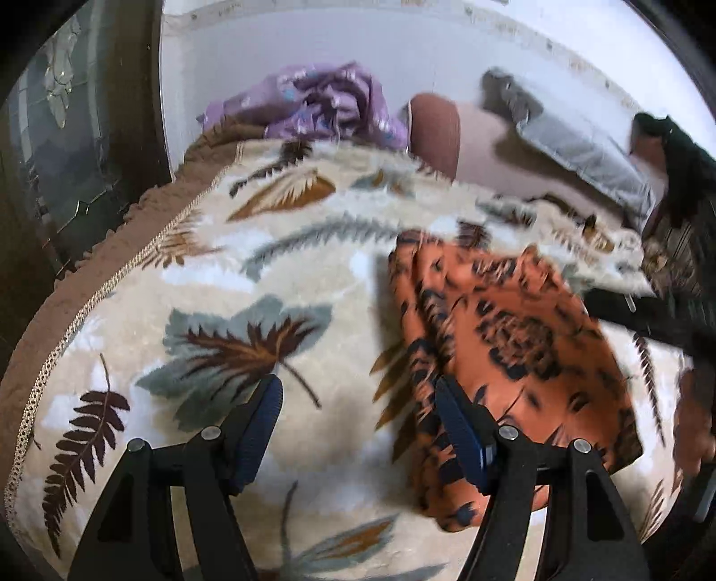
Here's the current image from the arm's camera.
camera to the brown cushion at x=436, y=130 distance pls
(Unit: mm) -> 522 mm
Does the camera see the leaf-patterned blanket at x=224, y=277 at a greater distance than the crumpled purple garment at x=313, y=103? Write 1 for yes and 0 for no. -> 0
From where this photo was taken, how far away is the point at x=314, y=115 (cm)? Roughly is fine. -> 46 cm
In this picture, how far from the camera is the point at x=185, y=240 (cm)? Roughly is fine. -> 30 cm
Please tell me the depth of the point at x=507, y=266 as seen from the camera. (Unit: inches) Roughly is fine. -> 11 in
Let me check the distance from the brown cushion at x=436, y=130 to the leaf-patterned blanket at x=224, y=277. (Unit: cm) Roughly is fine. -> 57 cm
